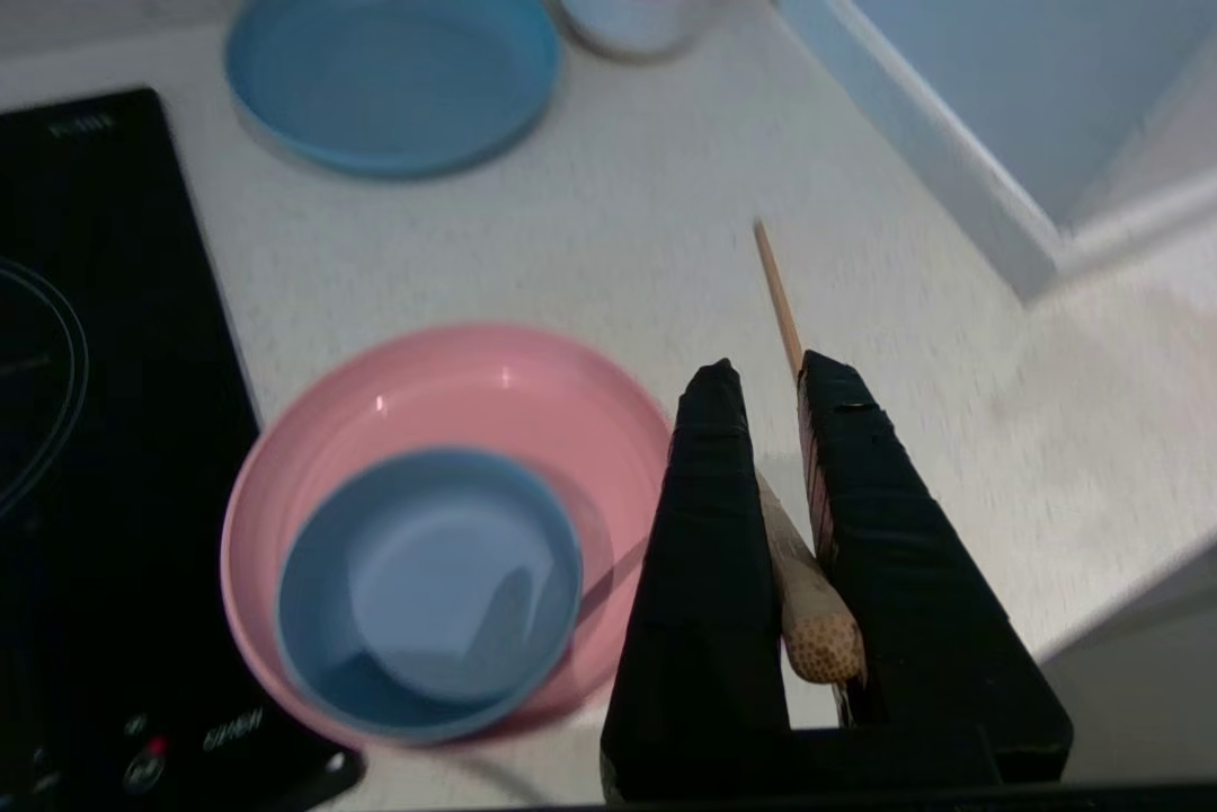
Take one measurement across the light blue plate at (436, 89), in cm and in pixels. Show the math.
Physical size: about 19.9 cm
Edges: (231, 89), (554, 89)
Apparent size = 554 - 231 = 323 px
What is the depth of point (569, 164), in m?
0.493
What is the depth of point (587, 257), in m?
0.456
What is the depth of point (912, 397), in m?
0.429
